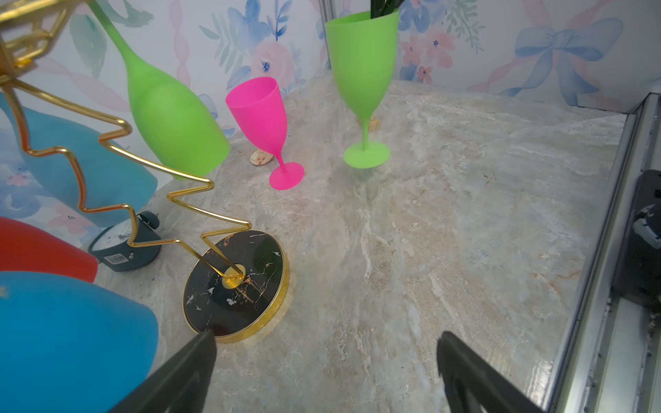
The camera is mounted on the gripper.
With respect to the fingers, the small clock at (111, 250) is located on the left.
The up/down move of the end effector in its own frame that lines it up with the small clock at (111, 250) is 13.1cm down.
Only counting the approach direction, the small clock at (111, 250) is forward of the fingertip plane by 25.1cm.
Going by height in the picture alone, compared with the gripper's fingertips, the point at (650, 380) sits lower.
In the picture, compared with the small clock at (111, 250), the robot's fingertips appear lower.
